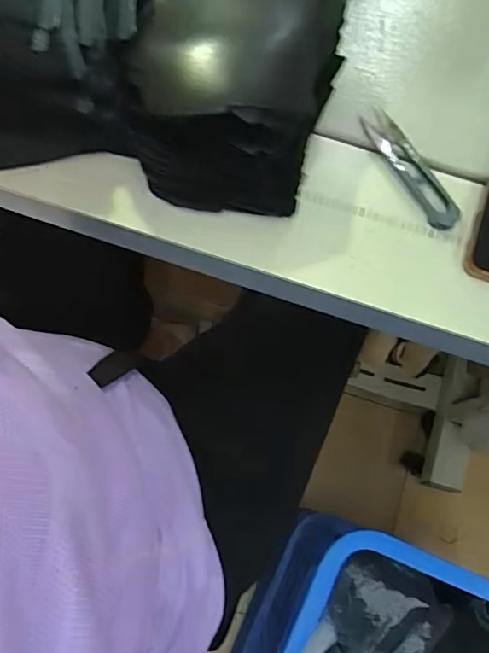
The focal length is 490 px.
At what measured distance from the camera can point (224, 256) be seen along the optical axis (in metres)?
0.34

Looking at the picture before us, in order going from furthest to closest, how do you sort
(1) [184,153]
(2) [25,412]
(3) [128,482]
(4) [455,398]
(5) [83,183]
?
(4) [455,398] → (5) [83,183] → (1) [184,153] → (3) [128,482] → (2) [25,412]

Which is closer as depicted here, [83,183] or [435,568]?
[83,183]

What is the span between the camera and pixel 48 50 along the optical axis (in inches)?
11.56

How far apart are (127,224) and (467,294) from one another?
0.24 meters

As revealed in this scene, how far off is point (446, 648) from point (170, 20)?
0.65m

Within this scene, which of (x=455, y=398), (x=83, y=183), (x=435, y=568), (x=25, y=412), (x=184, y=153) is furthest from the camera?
(x=455, y=398)

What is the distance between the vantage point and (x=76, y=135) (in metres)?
0.36

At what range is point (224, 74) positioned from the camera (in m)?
0.30

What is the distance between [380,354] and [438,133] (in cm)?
22.7

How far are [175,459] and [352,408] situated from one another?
701mm

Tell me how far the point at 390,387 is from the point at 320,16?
2.716 feet

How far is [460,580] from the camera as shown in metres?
0.42

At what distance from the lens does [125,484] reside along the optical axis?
0.29 metres

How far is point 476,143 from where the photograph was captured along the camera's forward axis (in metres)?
0.47

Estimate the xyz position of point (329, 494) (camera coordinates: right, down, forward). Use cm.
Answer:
(17.3, 34.0, 95.5)

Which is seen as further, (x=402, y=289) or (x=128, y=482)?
(x=402, y=289)

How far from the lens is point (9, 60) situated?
303mm

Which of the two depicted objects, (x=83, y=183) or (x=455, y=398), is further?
(x=455, y=398)

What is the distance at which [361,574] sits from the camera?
1.627 ft

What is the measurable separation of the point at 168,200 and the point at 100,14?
0.11 m

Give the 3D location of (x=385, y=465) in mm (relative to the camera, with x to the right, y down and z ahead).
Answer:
(296, 293, 998)

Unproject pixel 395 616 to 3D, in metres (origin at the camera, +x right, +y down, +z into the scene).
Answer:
(0.158, 0.303, 0.479)
